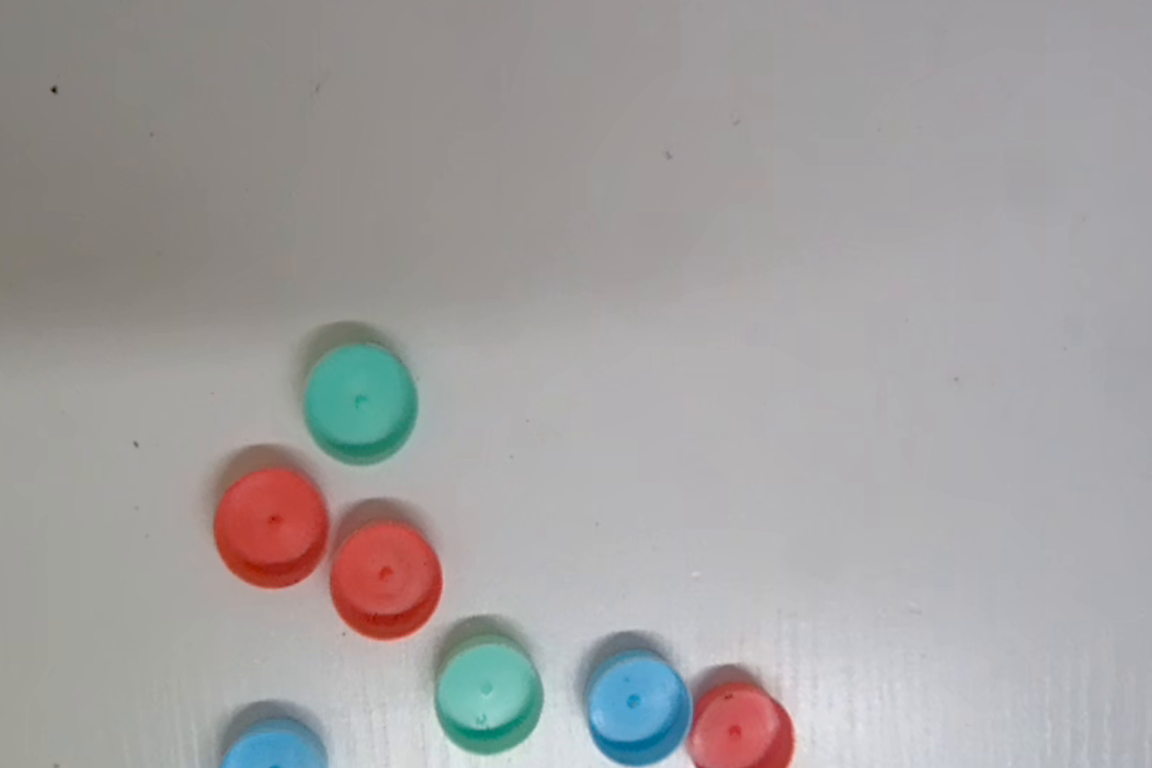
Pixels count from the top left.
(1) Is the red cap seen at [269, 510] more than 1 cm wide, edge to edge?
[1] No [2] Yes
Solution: [2]
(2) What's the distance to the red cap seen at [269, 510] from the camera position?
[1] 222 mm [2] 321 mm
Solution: [1]
